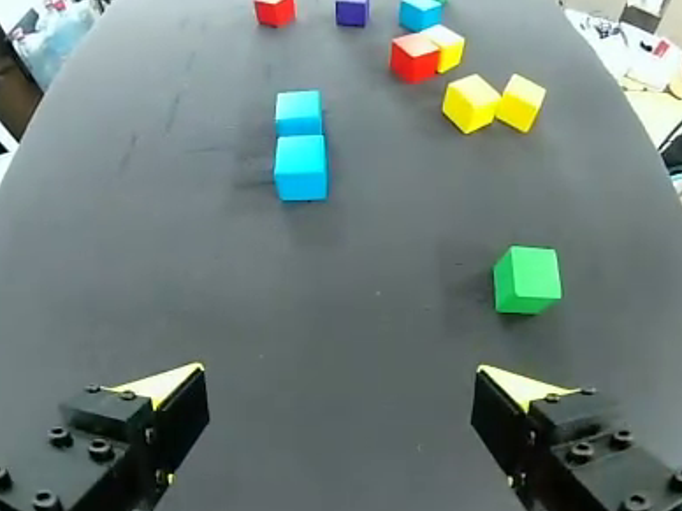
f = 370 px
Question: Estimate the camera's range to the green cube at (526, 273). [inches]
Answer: Estimated at 7.3 in.

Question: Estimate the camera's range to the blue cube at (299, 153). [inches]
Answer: Estimated at 8.8 in.

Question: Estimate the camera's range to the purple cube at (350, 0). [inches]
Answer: Estimated at 12.4 in.

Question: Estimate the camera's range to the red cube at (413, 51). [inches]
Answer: Estimated at 10.8 in.

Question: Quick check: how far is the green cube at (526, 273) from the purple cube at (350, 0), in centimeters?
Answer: About 30.0 cm.

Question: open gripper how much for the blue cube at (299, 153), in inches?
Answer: About 1.2 in, judging by the image.

